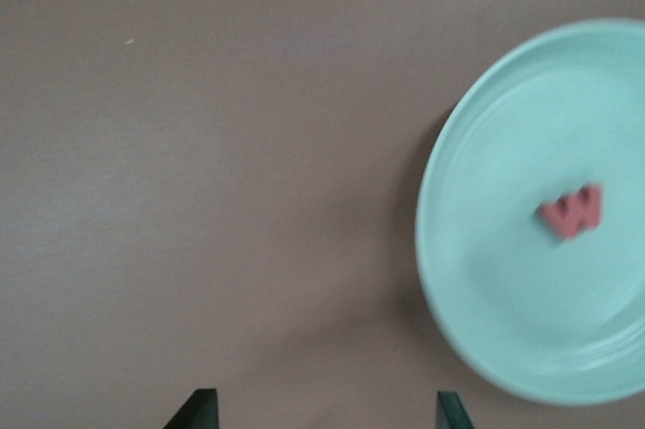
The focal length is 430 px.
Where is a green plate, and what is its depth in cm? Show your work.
Location: (502, 305)
Opposite edges: (563, 27), (563, 403)
Size in the image = 403 - 27 = 376 px
Actual size ~ 19.7 cm
Distance = focal length * actual size / size in the image = 430 * 19.7 / 376 = 22.5 cm
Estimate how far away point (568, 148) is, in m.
0.235
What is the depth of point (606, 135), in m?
0.236
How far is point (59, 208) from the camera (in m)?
0.215
